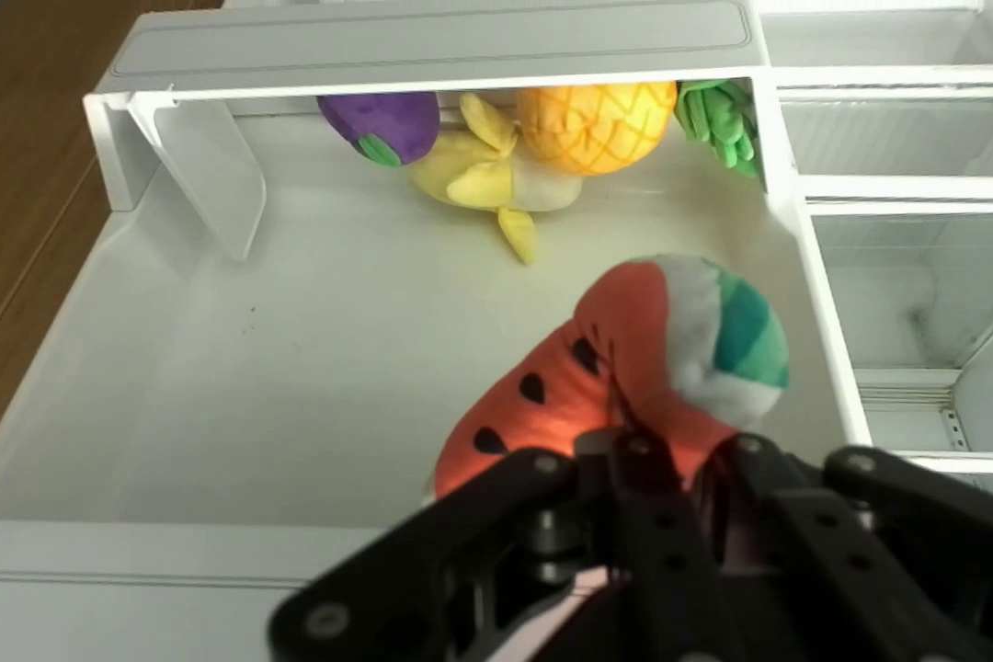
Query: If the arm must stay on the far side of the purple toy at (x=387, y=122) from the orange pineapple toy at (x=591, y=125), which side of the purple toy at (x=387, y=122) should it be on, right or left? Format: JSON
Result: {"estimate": "left"}
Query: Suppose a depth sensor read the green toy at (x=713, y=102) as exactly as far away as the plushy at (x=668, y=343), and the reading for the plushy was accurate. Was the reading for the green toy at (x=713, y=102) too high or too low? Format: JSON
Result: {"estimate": "too low"}
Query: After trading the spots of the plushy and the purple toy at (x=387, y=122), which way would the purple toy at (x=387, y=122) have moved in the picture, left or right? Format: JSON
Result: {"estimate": "right"}
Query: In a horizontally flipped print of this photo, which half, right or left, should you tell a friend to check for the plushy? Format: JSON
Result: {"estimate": "left"}
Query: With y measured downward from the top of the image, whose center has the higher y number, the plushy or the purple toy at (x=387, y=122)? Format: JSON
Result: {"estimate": "the plushy"}
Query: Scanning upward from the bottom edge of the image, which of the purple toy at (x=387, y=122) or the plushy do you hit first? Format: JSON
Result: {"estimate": "the plushy"}
